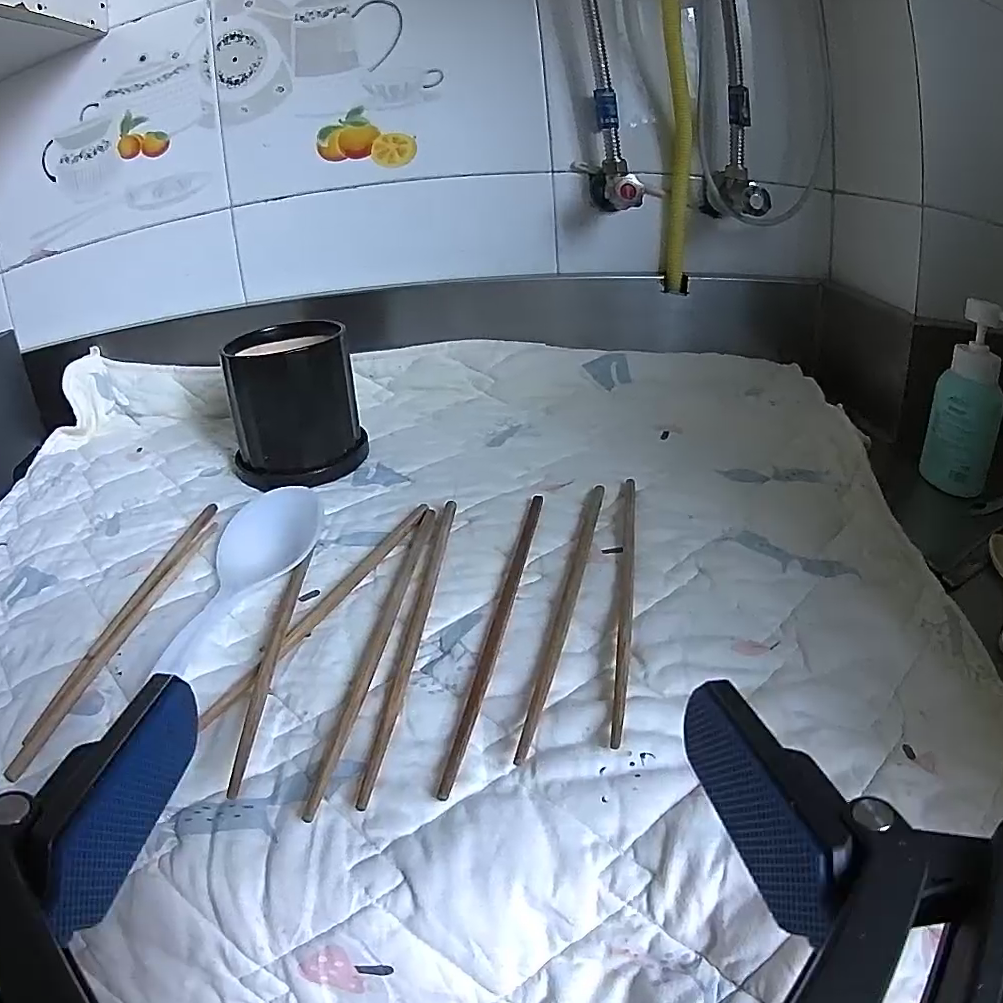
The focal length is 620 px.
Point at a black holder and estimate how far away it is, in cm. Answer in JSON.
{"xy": [291, 387], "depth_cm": 43.8}
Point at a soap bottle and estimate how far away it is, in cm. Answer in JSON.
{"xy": [952, 473], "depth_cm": 37.8}
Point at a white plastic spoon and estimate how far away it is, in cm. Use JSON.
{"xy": [269, 536], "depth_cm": 39.5}
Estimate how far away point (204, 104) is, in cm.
50.9
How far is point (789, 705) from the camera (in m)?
0.239
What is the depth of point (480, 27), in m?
0.471
